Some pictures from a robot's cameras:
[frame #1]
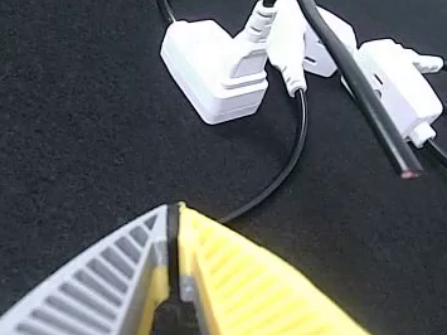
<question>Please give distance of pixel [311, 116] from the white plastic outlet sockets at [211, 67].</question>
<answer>The distance is about 0.064 metres.</answer>
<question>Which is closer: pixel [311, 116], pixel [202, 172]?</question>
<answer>Looks like pixel [202, 172].</answer>
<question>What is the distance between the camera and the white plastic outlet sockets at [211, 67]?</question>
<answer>Roughly 0.240 metres from the viewpoint.</answer>
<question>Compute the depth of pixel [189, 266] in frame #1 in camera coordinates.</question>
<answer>About 0.126 metres.</answer>
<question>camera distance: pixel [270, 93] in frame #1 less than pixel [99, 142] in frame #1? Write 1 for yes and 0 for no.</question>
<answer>0</answer>
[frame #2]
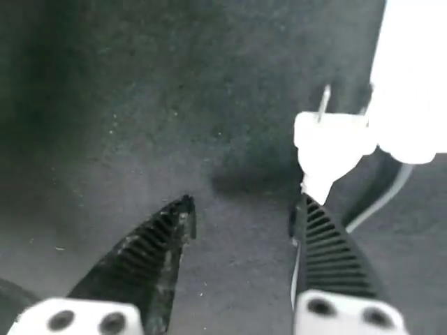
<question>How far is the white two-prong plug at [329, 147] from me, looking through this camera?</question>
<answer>It's about 0.103 metres away.</answer>
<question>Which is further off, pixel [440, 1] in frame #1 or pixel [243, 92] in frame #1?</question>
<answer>Pixel [440, 1] in frame #1 lies farther out.</answer>
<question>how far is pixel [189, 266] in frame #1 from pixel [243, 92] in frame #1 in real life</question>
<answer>Best guess: 0.128 metres.</answer>
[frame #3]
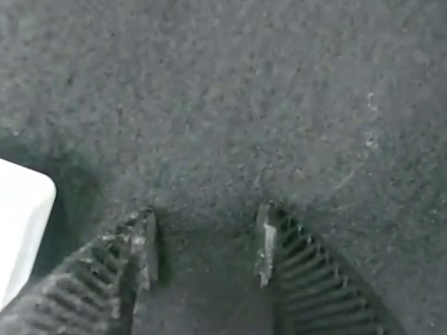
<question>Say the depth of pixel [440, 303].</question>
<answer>I'd estimate 0.133 metres.</answer>
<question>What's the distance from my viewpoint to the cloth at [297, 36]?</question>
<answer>It's about 0.113 metres away.</answer>
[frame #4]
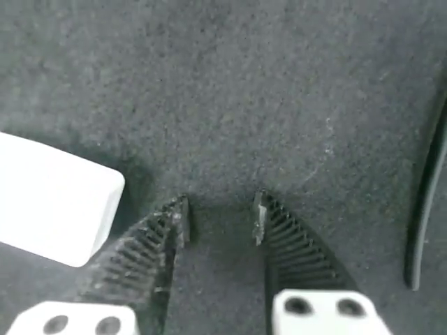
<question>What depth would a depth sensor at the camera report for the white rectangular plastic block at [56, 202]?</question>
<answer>About 0.100 metres from the camera.</answer>
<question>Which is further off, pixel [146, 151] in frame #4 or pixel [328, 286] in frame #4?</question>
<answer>The farther one is pixel [146, 151] in frame #4.</answer>
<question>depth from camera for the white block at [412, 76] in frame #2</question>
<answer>0.087 metres, roughly.</answer>
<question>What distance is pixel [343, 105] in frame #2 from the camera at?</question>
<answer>Somewhere near 0.103 metres.</answer>
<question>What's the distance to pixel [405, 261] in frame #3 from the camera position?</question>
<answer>I'd say 0.129 metres.</answer>
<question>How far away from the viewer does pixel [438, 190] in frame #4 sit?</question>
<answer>0.124 metres, roughly.</answer>
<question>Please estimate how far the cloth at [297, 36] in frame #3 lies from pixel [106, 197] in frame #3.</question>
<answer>Somewhere around 0.059 metres.</answer>
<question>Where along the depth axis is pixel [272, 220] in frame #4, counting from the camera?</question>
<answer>It's roughly 0.107 metres from the lens.</answer>
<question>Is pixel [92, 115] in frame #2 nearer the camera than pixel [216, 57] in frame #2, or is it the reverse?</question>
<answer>Pixel [216, 57] in frame #2 is closest.</answer>
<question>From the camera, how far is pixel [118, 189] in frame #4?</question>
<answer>0.111 metres, roughly.</answer>
